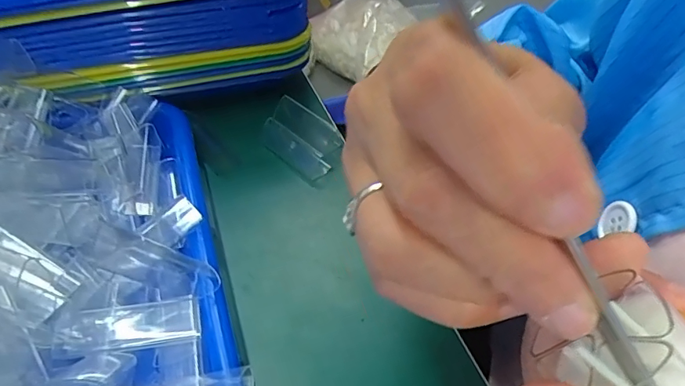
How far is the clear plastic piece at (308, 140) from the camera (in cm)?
34.0
